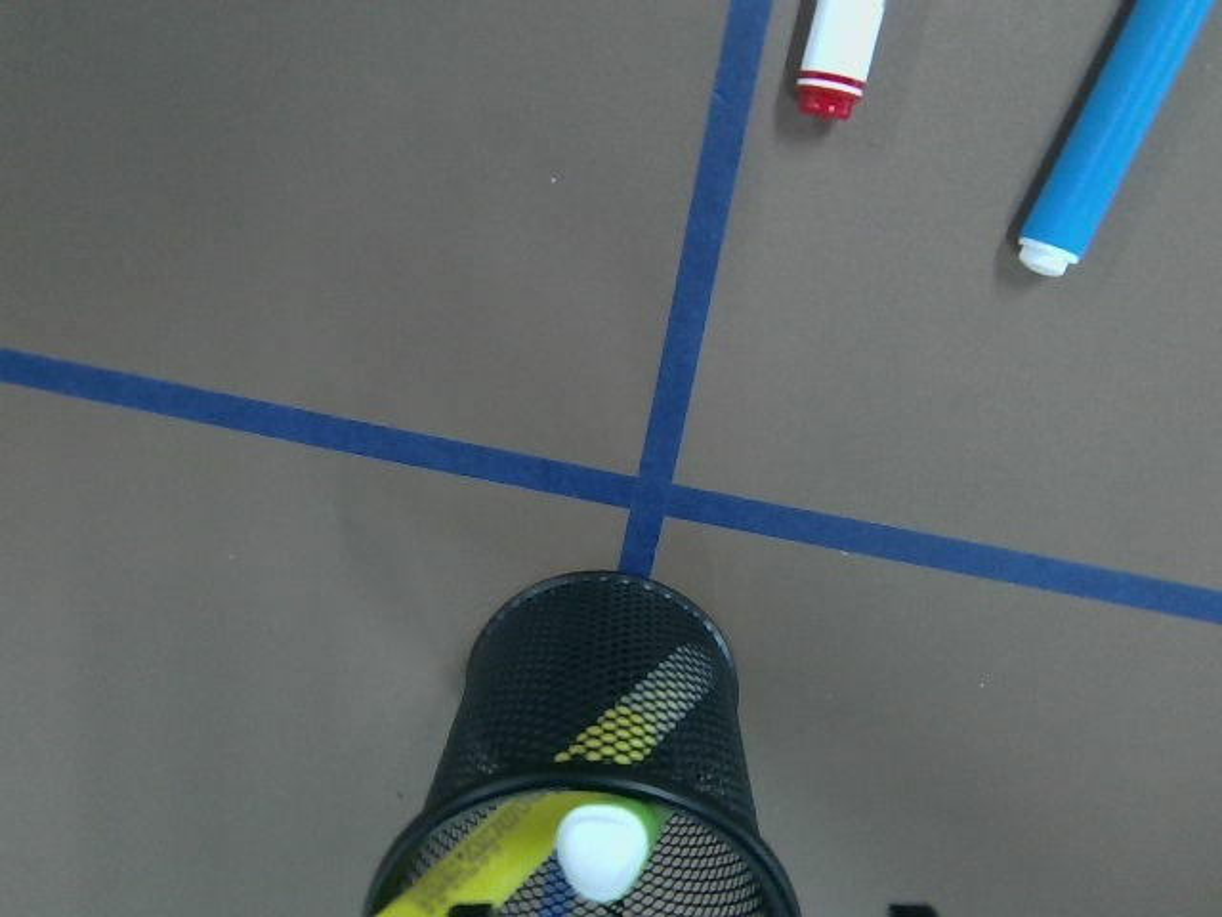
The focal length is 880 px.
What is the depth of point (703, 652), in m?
0.242
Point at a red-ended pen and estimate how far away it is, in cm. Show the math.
Location: (833, 94)
Opposite edges: (805, 47), (870, 63)
Apparent size = sqrt((870 - 805)**2 + (63 - 47)**2) = 67 px
Real size ~ 1.6 cm
Distance = focal length * real size / apparent size = 880 * 1.6 / 67 = 21.0 cm
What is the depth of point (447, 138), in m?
0.223
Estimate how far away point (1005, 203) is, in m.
0.223
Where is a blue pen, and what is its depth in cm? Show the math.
Location: (1156, 39)
Opposite edges: (1080, 114), (1140, 144)
Apparent size = sqrt((1140 - 1080)**2 + (144 - 114)**2) = 67 px
Real size ~ 1.5 cm
Distance = focal length * real size / apparent size = 880 * 1.5 / 67 = 19.7 cm
